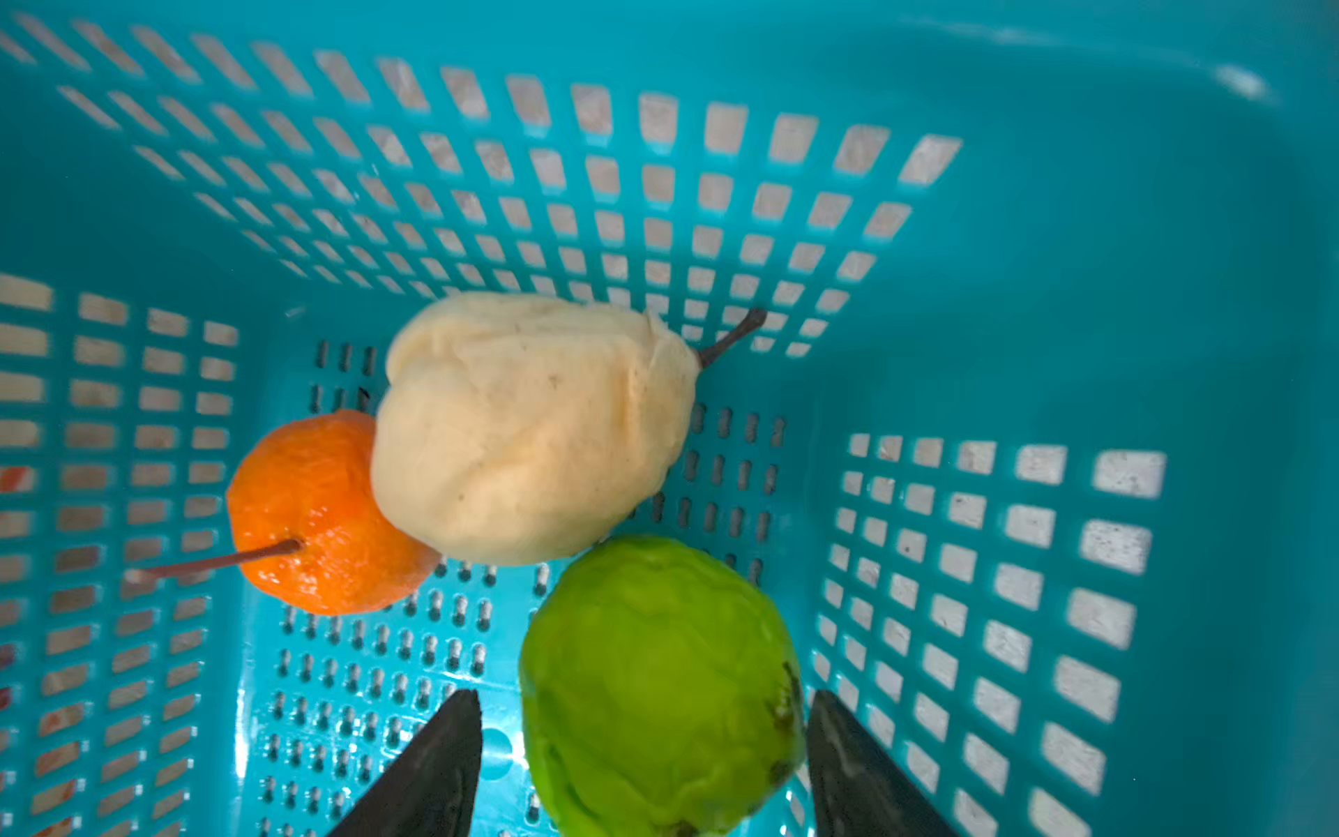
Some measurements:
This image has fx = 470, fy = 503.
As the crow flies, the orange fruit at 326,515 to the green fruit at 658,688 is 96 millimetres.
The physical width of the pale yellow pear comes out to 70 millimetres.
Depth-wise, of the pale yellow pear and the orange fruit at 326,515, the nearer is the pale yellow pear.
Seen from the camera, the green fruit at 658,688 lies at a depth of 89 millimetres.
